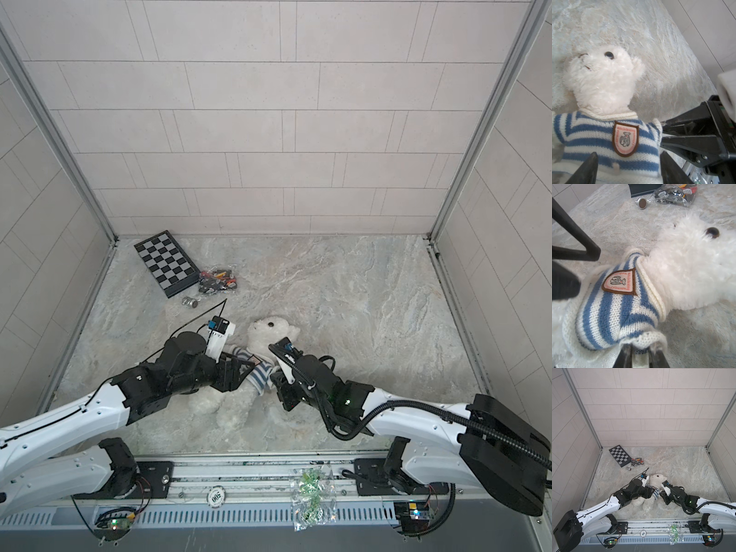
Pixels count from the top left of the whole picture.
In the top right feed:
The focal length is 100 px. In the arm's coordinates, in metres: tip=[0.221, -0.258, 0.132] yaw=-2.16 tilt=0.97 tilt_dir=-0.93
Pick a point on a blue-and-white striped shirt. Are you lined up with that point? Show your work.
Blue-and-white striped shirt: pixel (590, 138)
Going straight down, the gripper lands at: (618, 155)
Error right in the image ~ -0.030 m
Error up in the image ~ 0.017 m
Image right, in the arm's axes = (cos(yaw), sin(yaw)) = (cos(-2.16), sin(-2.16)) = (-0.556, -0.831)
Image up, in the arm's axes = (-sin(yaw), cos(yaw)) = (0.831, -0.556)
Move = error right * image right + error up * image up = -0.030 * (-0.556, -0.831) + 0.017 * (0.831, -0.556) = (0.031, 0.015) m
New position = tip + move = (0.221, -0.258) + (0.031, 0.015) = (0.252, -0.243) m
Length of the move = sqrt(0.031**2 + 0.015**2) = 0.034 m
Lined up (within 0.02 m)? 0.034 >= 0.02, so no
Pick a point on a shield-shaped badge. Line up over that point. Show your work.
Shield-shaped badge: pixel (625, 138)
Going straight down, the gripper lands at: (618, 155)
Error right in the image ~ 0.007 m
Error up in the image ~ 0.017 m
Image right, in the arm's axes = (cos(yaw), sin(yaw)) = (cos(-2.16), sin(-2.16)) = (-0.556, -0.831)
Image up, in the arm's axes = (-sin(yaw), cos(yaw)) = (0.831, -0.556)
Move = error right * image right + error up * image up = 0.007 * (-0.556, -0.831) + 0.017 * (0.831, -0.556) = (0.010, -0.015) m
New position = tip + move = (0.221, -0.258) + (0.010, -0.015) = (0.231, -0.273) m
Length of the move = sqrt(0.010**2 + (-0.015)**2) = 0.018 m
Lined up before moving (within 0.02 m)? 0.018 < 0.02, so yes
